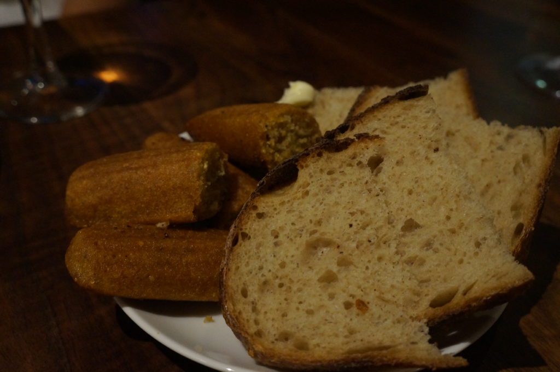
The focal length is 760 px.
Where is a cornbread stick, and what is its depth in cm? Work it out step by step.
Pixel: (147, 261)
Endpoints: (65, 258), (219, 265)
Size in pixels = √((219 - 65)² + (265 - 258)²) = 154 px
Real size ≈ 7.0 cm
Distance = focal length × real size / size in pixels = 760 × 7.0 / 154 = 34.5 cm
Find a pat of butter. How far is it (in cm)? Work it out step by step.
Pixel: (298, 94)
Endpoints: (276, 101), (315, 91)
Size in pixels = √((315 - 276)² + (101 - 91)²) = 40 px
Real size ≈ 2.5 cm
Distance = focal length × real size / size in pixels = 760 × 2.5 / 40 = 47.5 cm
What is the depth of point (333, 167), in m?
0.356
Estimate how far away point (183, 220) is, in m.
0.365
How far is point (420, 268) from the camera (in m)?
0.332
